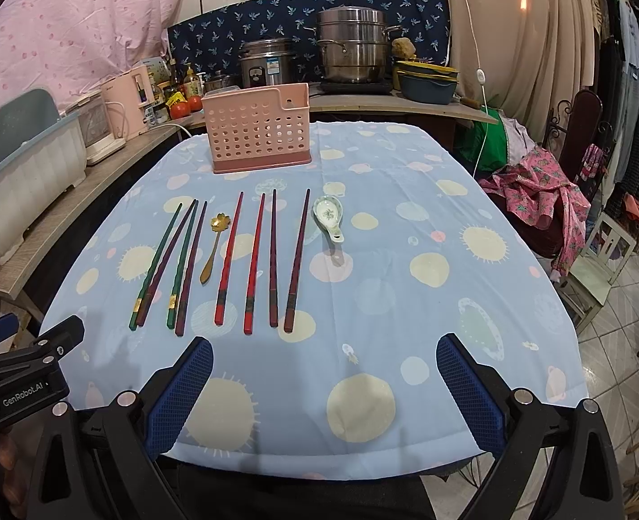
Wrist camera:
Give the depth of the spot at (431, 372) relative to the camera.
a: 28.6 cm b: 19.9 cm
b
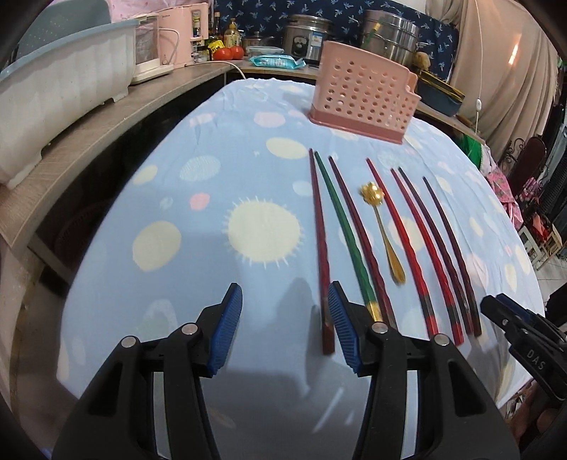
Give the depth of the spot at (387, 299) relative to the camera.
a: 26.3 cm b: 15.2 cm c: 45.3 cm d: 78.3 cm
b
